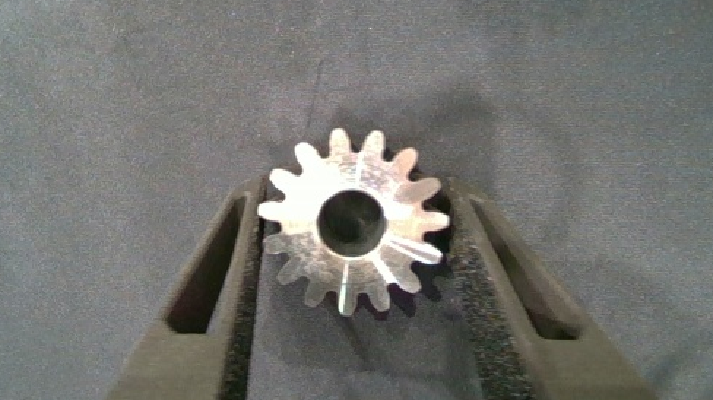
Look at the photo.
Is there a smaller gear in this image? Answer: yes
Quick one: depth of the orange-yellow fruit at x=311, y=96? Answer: The camera can't see the orange-yellow fruit from here.
